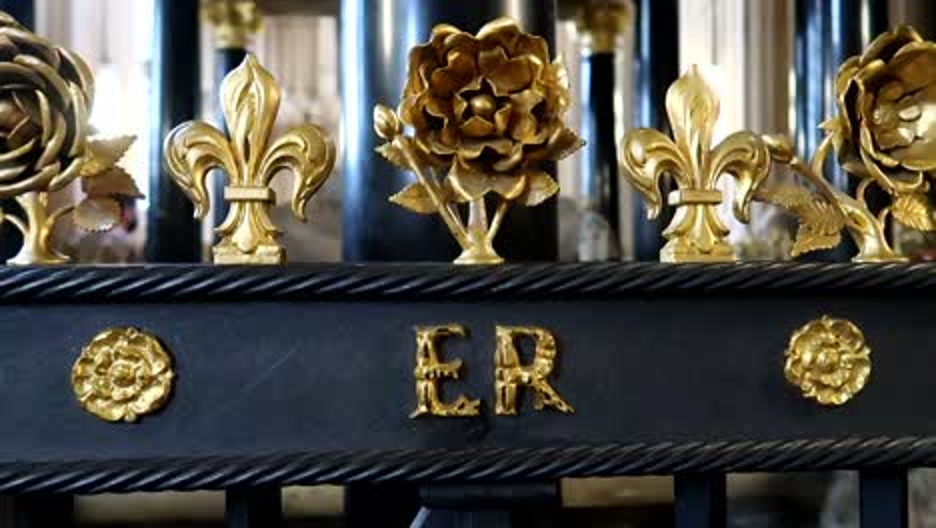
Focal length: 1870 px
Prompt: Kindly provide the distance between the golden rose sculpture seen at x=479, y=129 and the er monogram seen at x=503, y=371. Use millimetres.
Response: That's roughly 178 millimetres.

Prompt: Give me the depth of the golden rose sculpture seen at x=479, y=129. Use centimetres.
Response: It's about 135.8 centimetres away.

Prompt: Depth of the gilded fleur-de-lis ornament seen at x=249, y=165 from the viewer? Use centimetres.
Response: Its depth is about 137.4 centimetres.

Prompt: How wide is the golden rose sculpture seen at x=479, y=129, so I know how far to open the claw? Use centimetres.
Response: About 15.0 centimetres across.

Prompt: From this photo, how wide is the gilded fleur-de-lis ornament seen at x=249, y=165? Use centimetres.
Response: Probably around 12.0 centimetres.

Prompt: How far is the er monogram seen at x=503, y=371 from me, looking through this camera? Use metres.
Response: About 1.371 metres.

